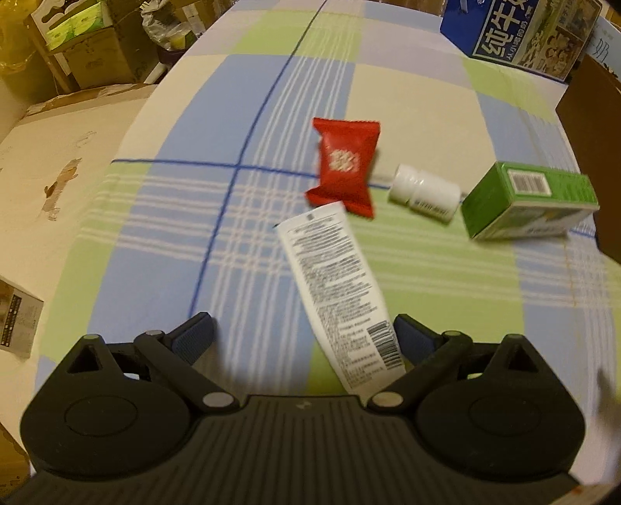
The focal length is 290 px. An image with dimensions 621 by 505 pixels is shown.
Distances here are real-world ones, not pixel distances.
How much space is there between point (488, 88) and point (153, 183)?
389 mm

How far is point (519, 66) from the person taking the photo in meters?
0.307

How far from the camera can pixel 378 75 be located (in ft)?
0.861

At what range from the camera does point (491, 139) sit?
0.752ft

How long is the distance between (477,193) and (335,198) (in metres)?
0.097

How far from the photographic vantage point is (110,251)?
0.580ft

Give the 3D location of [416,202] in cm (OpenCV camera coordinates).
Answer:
(7.6, -3.0, 18.3)

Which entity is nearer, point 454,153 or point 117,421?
point 117,421

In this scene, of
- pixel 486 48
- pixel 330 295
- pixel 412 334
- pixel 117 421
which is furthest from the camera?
pixel 486 48

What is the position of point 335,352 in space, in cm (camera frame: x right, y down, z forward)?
(1.7, 5.6, 14.6)

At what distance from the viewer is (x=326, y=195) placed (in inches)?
7.28

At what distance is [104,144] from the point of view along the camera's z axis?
0.610m

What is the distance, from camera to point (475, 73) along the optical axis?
285 millimetres

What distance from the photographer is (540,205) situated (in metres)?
0.137

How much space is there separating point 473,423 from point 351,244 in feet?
0.430

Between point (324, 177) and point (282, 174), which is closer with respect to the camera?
point (324, 177)

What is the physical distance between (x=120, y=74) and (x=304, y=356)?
107.7 centimetres

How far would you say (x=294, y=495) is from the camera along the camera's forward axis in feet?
0.114

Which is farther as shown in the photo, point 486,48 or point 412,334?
point 486,48

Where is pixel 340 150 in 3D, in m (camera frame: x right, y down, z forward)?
(0.025, -0.064, 0.183)

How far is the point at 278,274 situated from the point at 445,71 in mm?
319

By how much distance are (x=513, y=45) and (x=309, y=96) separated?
359 millimetres

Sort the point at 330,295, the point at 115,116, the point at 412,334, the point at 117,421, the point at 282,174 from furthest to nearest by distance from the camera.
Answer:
1. the point at 115,116
2. the point at 282,174
3. the point at 330,295
4. the point at 412,334
5. the point at 117,421
